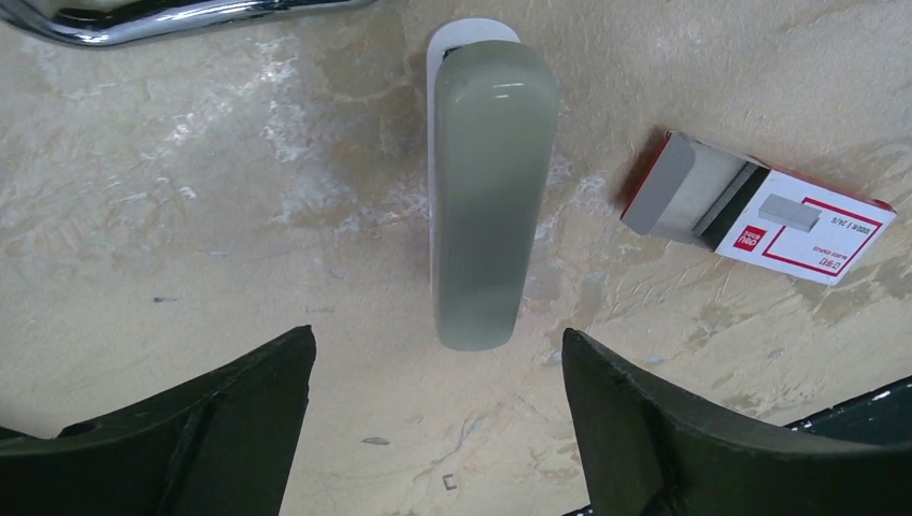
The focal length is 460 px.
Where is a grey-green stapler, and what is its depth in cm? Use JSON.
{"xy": [489, 194], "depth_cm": 11.7}
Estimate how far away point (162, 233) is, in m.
0.168
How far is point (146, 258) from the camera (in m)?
0.172
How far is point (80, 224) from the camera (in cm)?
16.2
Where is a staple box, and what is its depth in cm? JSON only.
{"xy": [774, 215], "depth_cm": 17.5}
